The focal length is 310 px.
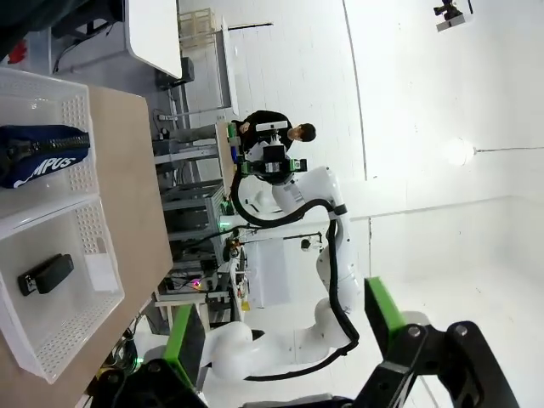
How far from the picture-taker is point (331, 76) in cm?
378.3

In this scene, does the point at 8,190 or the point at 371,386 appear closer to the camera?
the point at 371,386

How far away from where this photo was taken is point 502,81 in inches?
135.93

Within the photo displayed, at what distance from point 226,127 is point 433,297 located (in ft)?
12.40

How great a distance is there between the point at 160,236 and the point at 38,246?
0.57 metres

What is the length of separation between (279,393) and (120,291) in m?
2.89

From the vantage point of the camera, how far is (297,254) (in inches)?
167.48

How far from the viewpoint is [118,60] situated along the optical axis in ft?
7.41

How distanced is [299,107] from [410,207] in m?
2.16

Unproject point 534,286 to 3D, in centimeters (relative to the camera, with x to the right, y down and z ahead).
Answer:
(410.6, 120.8, 346.6)

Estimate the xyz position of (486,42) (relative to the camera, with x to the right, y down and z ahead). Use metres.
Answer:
(3.206, -2.490, 3.328)

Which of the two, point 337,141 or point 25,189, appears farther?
point 337,141

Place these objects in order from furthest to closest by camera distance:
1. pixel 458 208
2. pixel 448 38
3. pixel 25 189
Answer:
1. pixel 458 208
2. pixel 448 38
3. pixel 25 189

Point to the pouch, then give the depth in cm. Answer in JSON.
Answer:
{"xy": [41, 155], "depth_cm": 33.4}

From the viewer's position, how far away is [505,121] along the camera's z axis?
369.6 centimetres

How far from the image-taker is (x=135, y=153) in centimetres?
84.8

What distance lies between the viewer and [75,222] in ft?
1.72

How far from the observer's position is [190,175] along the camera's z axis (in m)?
4.34
